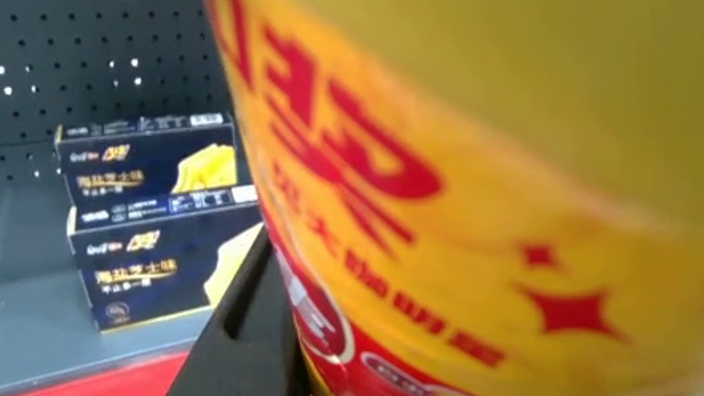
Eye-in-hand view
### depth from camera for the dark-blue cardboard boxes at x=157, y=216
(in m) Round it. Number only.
0.42

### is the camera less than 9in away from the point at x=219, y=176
nope

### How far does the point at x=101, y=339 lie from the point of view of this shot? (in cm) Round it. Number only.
45

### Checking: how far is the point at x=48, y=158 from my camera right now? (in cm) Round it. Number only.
62

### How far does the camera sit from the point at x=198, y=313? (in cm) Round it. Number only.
48

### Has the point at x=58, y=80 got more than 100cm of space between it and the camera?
nope

